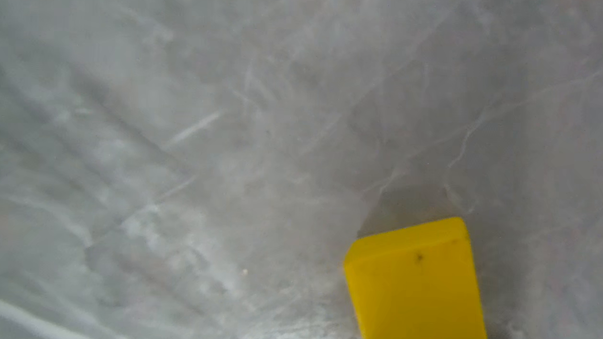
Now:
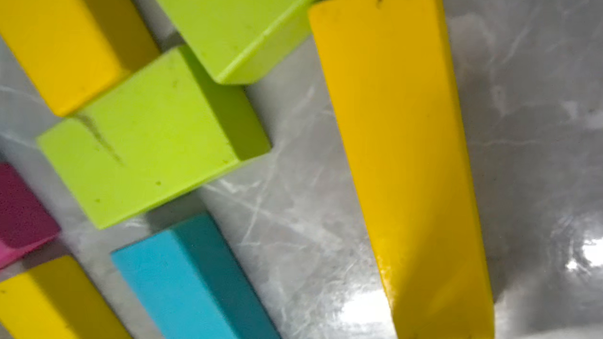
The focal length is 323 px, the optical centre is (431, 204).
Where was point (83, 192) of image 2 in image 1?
out of view
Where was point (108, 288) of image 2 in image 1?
out of view
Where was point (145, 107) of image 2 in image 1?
out of view
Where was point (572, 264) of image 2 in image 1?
out of view
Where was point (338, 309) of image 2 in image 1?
out of view
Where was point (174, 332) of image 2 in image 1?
out of view
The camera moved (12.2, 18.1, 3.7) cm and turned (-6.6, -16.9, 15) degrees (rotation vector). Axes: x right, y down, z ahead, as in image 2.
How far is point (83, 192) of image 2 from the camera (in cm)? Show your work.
Match in image 1: out of view, so can't triangulate
Depth by eye ≈ 9.9 cm
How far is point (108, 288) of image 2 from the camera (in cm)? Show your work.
Match in image 1: out of view, so can't triangulate
Depth by eye ≈ 13.1 cm
